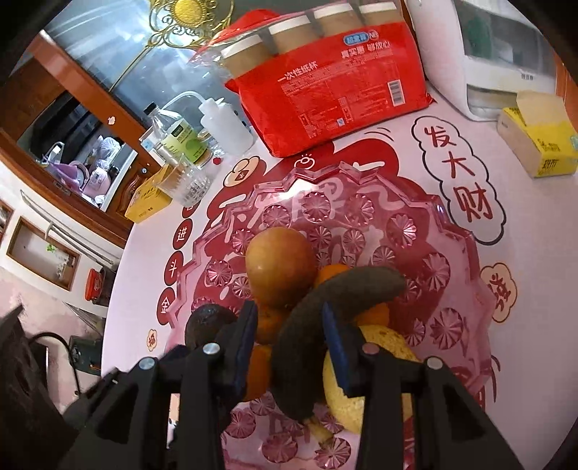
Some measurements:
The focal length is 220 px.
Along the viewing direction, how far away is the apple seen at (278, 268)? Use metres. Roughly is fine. 0.17
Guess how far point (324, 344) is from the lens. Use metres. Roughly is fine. 0.14
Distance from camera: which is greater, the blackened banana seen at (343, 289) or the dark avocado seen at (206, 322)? dark avocado
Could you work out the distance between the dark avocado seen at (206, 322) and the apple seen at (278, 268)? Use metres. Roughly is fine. 0.08
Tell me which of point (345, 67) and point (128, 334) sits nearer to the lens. point (345, 67)
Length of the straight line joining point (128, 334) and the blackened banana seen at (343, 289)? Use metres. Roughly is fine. 0.44
